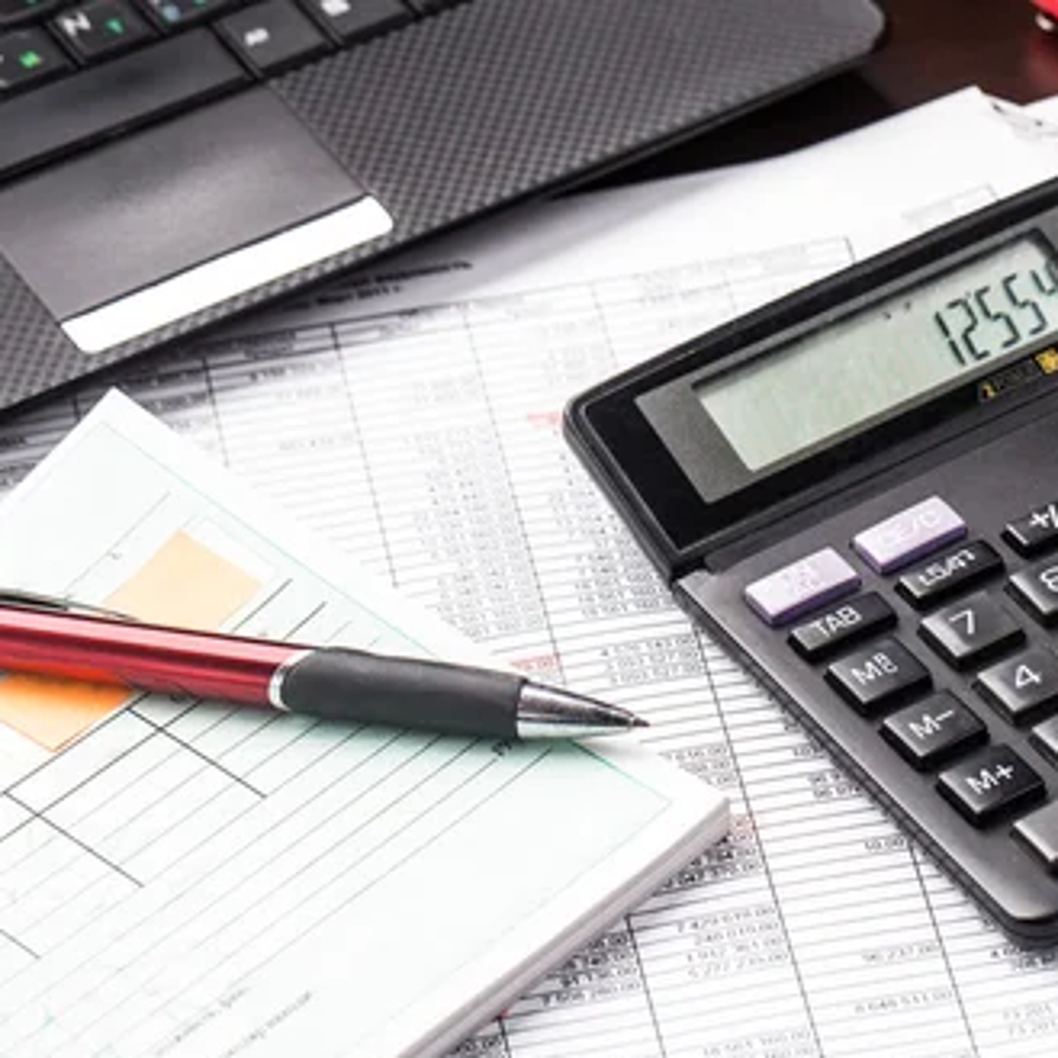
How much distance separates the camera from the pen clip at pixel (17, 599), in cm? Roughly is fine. 71 cm
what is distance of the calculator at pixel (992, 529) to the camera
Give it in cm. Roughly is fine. 73 cm
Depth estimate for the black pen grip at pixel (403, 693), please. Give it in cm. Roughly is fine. 69 cm
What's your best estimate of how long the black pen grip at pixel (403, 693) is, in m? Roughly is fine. 0.05 m
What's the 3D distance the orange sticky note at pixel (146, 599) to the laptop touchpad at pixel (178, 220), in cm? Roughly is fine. 11 cm
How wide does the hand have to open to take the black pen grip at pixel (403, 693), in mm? 13 mm
